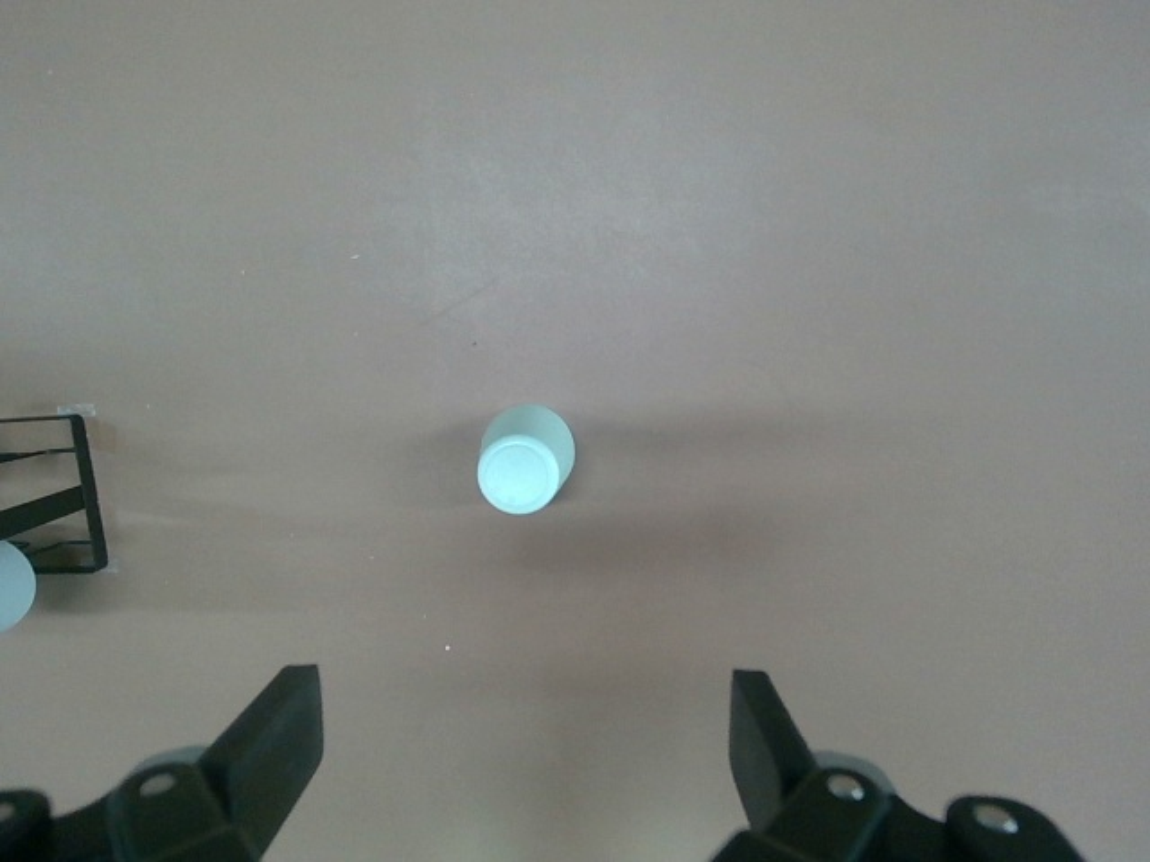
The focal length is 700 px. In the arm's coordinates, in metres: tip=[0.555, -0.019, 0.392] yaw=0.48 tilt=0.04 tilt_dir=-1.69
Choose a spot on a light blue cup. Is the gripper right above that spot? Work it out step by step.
Light blue cup: at (529, 444)
Spot straight below the gripper: (571, 437)
Gap right in the image ≈ -0.026 m
Gap up in the image ≈ 0.008 m
Image right, in the arm's axes = (cos(yaw), sin(yaw)) = (cos(0.48), sin(0.48)) = (0.887, 0.462)
Image up, in the arm's axes = (-sin(yaw), cos(yaw)) = (-0.462, 0.887)
Move = gap right × image right + gap up × image up = -0.026 × (0.887, 0.462) + 0.008 × (-0.462, 0.887) = (-0.027, -0.005) m
Goal = tip + move = (0.555, -0.019) + (-0.027, -0.005) = (0.528, -0.024) m
Distance to move = √((-0.027)² + (-0.005)²) = 0.027 m
Lined up (within 0.02 m)? 0.027 ≥ 0.02, so no
